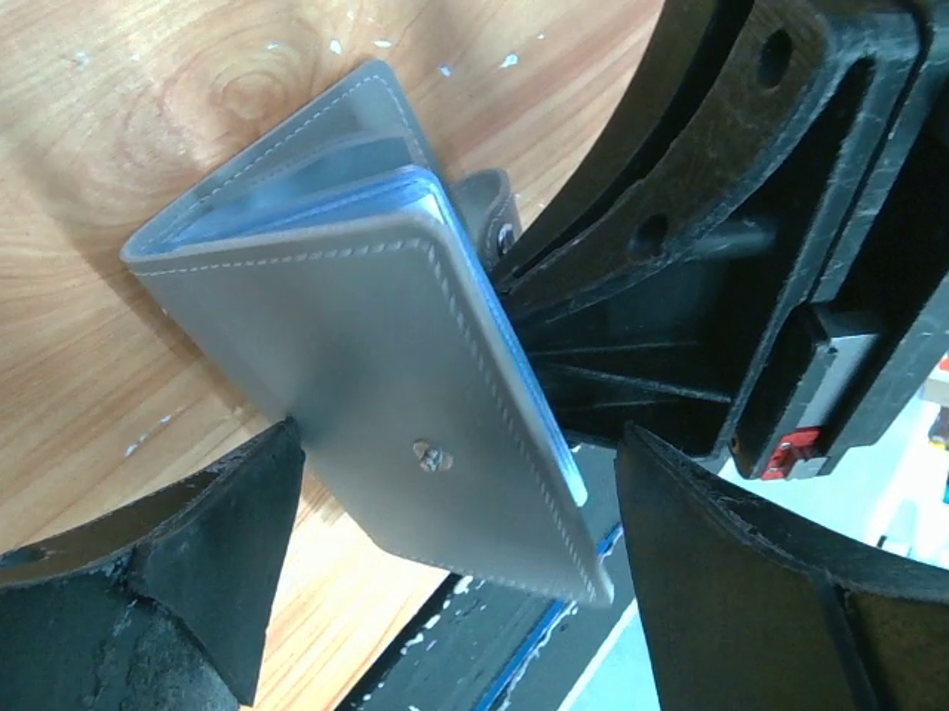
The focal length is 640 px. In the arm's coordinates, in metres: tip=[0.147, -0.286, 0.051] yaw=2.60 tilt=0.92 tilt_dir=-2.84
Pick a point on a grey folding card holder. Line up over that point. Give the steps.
Grey folding card holder: at (312, 259)
Going straight down, the gripper lands at: (459, 436)
Error right in the image ≈ -0.041 m
Error up in the image ≈ 0.044 m
Image right, in the arm's axes = (cos(yaw), sin(yaw)) = (cos(2.60), sin(2.60)) = (-0.857, 0.516)
Image up, in the arm's axes = (-sin(yaw), cos(yaw)) = (-0.516, -0.857)
Move = error right · image right + error up · image up = -0.041 · (-0.857, 0.516) + 0.044 · (-0.516, -0.857) = (0.012, -0.059) m
Target = tip + move = (0.147, -0.286) + (0.012, -0.059) = (0.159, -0.345) m
Distance to move = √(0.012² + (-0.059)²) = 0.060 m
Lined up already (within 0.02 m)? 0.060 ≥ 0.02, so no
